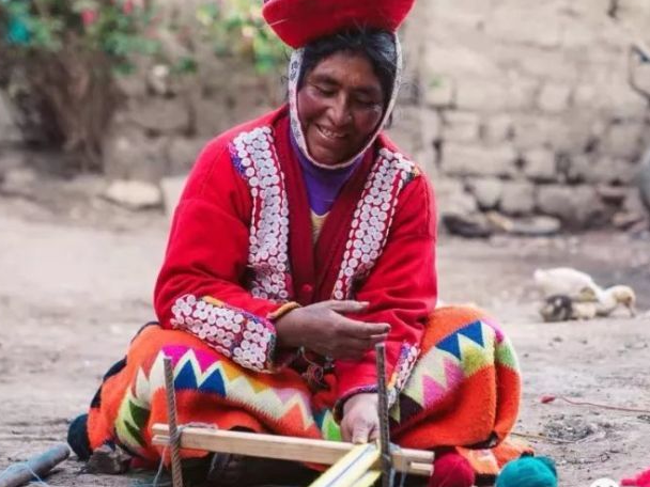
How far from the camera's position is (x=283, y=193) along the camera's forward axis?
2.81 m

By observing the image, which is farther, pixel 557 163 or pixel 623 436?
pixel 557 163

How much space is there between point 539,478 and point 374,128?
0.86m

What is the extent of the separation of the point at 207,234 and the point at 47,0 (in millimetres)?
6671

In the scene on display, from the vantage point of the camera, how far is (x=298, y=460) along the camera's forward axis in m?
2.53

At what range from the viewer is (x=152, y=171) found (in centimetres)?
934

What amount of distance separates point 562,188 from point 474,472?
652cm

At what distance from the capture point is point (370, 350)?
2677 millimetres

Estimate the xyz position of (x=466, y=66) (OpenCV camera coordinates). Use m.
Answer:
(1.00, -1.24, 8.76)

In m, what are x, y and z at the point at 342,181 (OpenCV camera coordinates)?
(0.04, -0.14, 2.85)

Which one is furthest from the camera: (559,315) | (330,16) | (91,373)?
(559,315)

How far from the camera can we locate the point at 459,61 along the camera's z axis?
873 cm

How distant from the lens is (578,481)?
269cm

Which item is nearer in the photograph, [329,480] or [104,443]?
[329,480]

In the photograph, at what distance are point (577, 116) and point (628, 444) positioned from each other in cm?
622

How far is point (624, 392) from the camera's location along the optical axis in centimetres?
362

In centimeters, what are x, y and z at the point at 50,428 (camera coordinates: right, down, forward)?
(-75, 51, 346)

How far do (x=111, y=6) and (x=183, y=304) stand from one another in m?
6.69

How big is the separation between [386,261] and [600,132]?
6.47 meters

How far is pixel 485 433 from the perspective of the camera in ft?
9.16

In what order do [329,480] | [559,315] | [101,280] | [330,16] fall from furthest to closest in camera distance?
[101,280] → [559,315] → [330,16] → [329,480]

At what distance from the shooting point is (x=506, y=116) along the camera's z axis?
8.87 meters

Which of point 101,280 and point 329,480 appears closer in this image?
point 329,480
